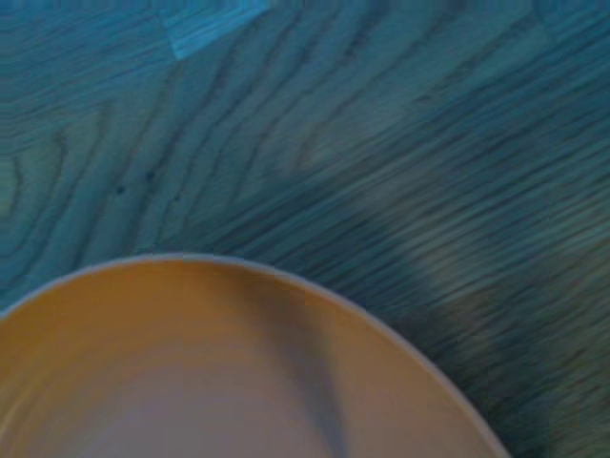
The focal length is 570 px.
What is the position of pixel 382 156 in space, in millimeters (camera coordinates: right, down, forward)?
(20, -22, 166)

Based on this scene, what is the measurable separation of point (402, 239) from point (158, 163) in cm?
8.1

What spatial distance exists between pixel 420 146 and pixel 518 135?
0.086ft

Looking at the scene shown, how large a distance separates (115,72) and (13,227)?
63 millimetres

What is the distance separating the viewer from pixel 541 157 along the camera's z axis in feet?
0.509

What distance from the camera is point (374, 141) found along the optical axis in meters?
0.167

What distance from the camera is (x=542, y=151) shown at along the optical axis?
0.155m

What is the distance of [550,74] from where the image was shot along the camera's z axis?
15.6cm

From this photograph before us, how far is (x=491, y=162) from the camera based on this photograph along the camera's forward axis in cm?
15.8

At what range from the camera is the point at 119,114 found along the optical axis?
188 mm

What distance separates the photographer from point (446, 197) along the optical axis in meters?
0.161

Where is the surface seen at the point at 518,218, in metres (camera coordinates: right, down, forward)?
(0.056, -0.004, 0.156)

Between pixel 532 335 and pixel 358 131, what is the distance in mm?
74

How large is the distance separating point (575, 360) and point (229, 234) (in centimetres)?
10.3

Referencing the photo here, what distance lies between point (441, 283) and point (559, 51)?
0.071 meters

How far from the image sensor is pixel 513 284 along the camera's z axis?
155mm

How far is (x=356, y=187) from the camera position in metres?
0.167

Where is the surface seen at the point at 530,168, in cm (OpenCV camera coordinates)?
(5.9, -1.7, 15.6)
